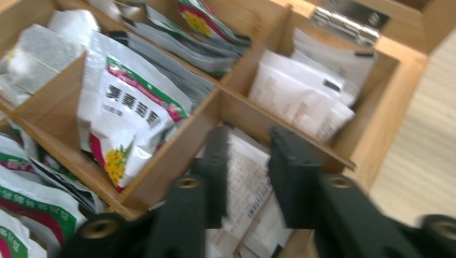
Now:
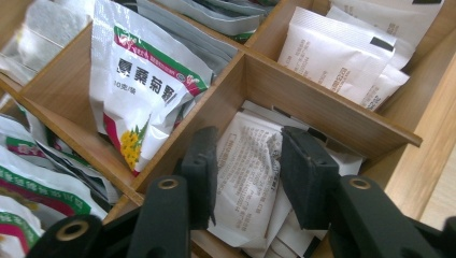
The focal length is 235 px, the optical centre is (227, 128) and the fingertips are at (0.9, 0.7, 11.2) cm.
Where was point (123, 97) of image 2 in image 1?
[110, 118]
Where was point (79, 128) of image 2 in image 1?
[64, 145]
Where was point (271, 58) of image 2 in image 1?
[242, 93]
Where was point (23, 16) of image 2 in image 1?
[16, 39]
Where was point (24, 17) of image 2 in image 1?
[17, 40]
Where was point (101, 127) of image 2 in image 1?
[85, 145]
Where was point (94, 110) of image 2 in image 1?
[80, 129]
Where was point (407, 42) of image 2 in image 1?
[353, 83]
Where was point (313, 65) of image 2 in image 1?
[278, 98]
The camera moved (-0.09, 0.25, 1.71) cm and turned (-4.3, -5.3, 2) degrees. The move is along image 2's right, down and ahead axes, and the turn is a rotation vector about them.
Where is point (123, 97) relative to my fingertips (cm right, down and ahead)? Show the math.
Same point in image 1: (110, 118)
Lens distortion: small
Without the rotation = (110, 118) rotated by (4.3, 5.3, -2) degrees = (135, 105)
Parallax in x = 135 - 123 = 12 px
Pixels from centre = 135 - 227 = -92 px
Depth = (focal length * move right - pixels from centre * move ahead) / parallax = (235 * (-0.09) - (-92) * 1.71) / 12 = (-21.15 - (-157.32)) / 12 = 136.17 / 12 = 11.3 cm
Right of the camera = (x - centre x) * depth / focal length = (123 - 227) * 11.3 / 235 = -5.0 cm
Down from the camera = (y - centre y) * depth / focal length = (97 - 128) * 11.3 / 235 = -1.5 cm
From the fingertips = (right, down, depth) - fingertips = (-5.0, -1.5, 11.3) - (0.9, 0.7, 11.2) = (-5.9, -2.2, 0.1) cm
Is that point where the fingertips would close? no
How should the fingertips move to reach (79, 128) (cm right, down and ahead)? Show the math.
Same point in image 1: (64, 145)
Lens distortion: small
Without the rotation = (64, 145) rotated by (4.3, 5.3, -2) degrees = (95, 132)
Parallax in x = 95 - 79 = 16 px
Pixels from centre = 95 - 227 = -132 px
Depth = (focal length * move right - pixels from centre * move ahead) / parallax = (235 * (-0.09) - (-132) * 1.71) / 16 = (-21.15 - (-225.72)) / 16 = 204.57 / 16 = 12.8 cm
Right of the camera = (x - centre x) * depth / focal length = (79 - 227) * 12.8 / 235 = -8.1 cm
Down from the camera = (y - centre y) * depth / focal length = (128 - 128) * 12.8 / 235 = 0.0 cm
From the fingertips = (right, down, depth) - fingertips = (-8.1, 0.0, 12.8) - (0.9, 0.7, 11.2) = (-9.0, -0.7, 1.6) cm
Is that point where the fingertips would close? no
